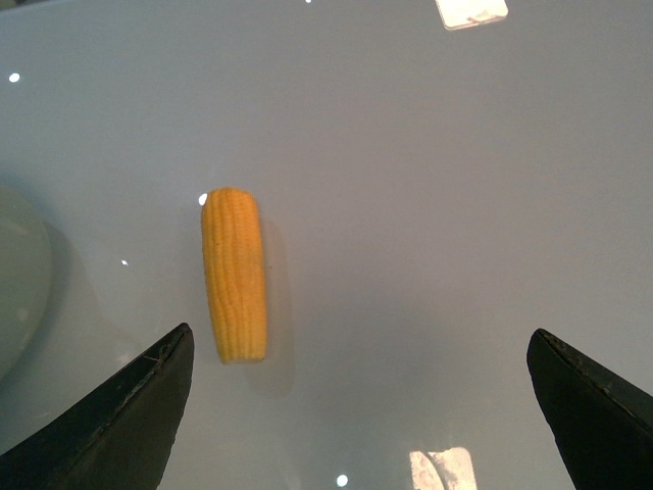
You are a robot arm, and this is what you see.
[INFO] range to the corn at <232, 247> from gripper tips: 24.9 cm
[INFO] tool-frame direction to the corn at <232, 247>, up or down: down
